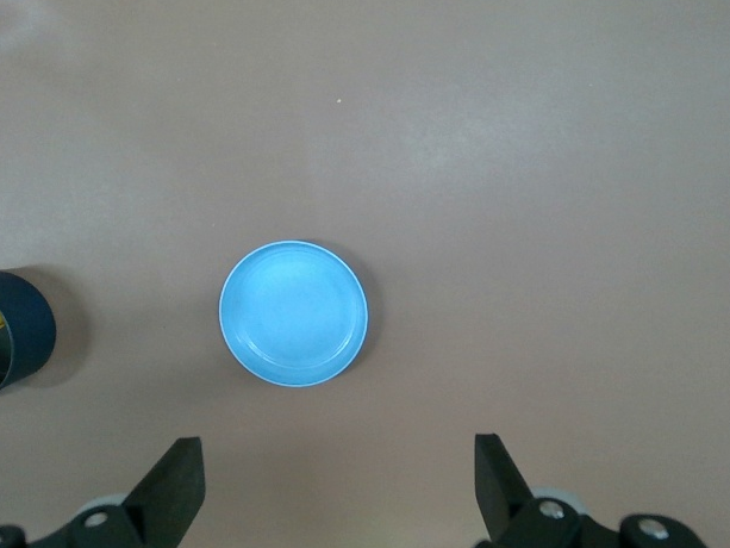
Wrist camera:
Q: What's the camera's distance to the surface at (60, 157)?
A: 619 mm.
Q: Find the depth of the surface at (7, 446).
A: 688 mm.
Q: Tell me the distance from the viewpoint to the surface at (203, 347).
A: 646 mm.
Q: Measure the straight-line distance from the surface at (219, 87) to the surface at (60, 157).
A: 240 mm.
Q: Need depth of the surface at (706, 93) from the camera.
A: 558 mm.
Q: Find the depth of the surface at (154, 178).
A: 615 mm.
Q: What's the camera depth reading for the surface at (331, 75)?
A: 582 mm.
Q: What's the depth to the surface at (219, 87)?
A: 593 mm.
